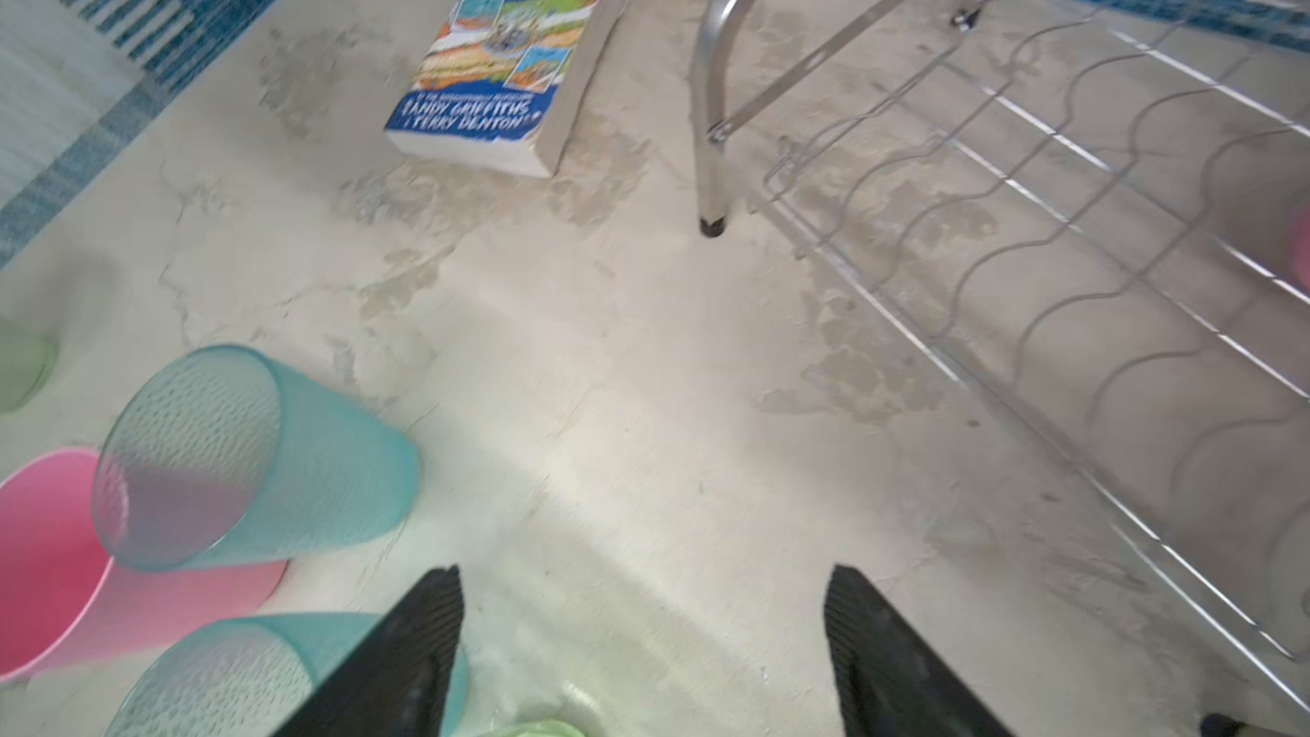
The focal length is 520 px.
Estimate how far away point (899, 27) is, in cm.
36.9
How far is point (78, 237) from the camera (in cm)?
41.7
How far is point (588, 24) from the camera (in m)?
0.37
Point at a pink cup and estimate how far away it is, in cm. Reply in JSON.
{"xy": [42, 605], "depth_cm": 23.1}
